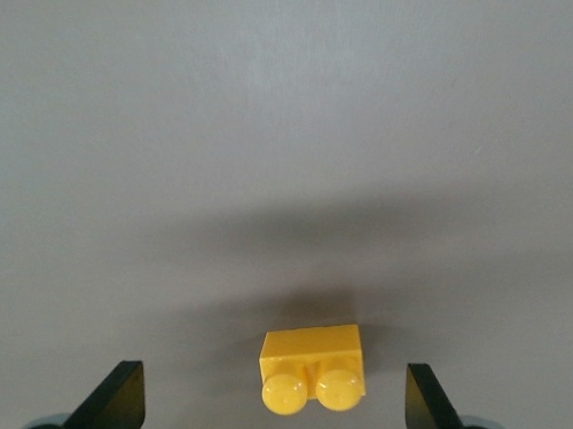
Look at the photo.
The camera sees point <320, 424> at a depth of 320 millimetres.
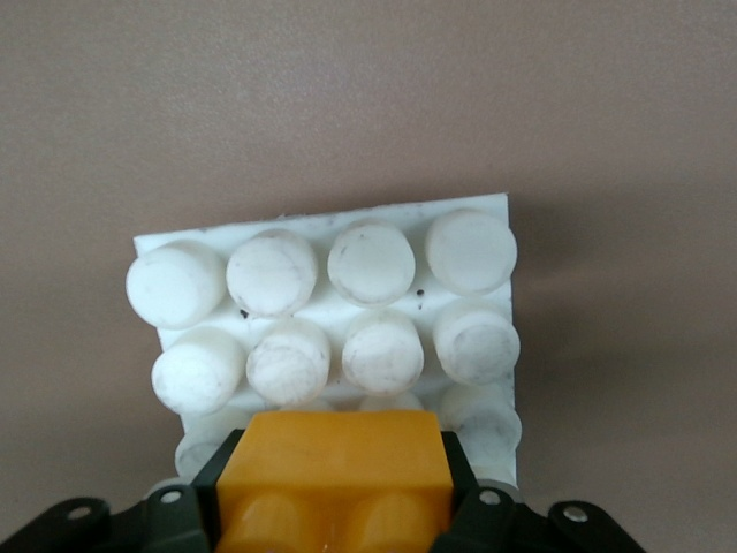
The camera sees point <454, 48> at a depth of 139 millimetres.
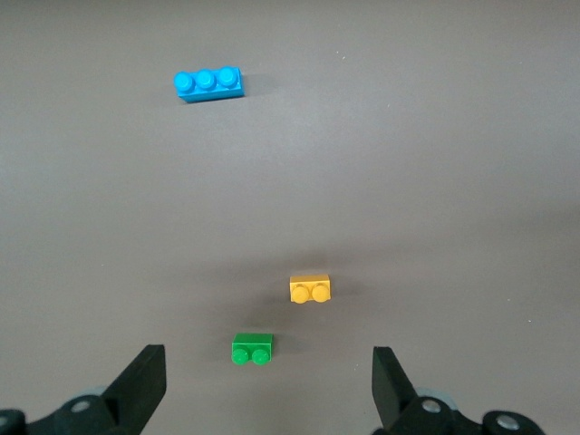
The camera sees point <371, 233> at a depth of 572 millimetres.
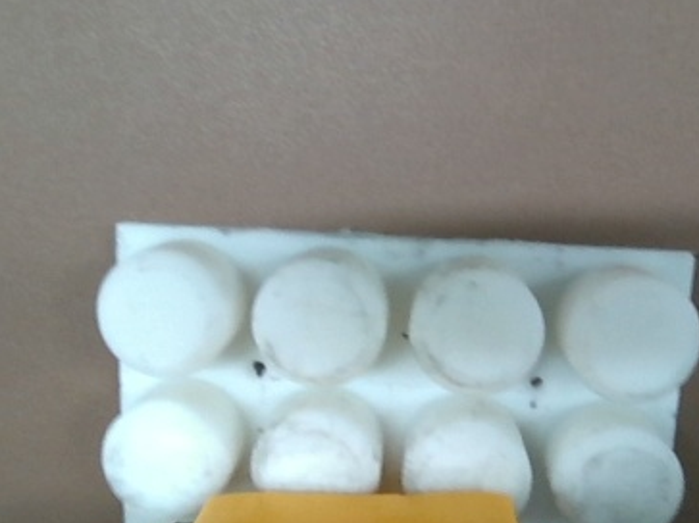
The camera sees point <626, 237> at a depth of 161 millimetres.
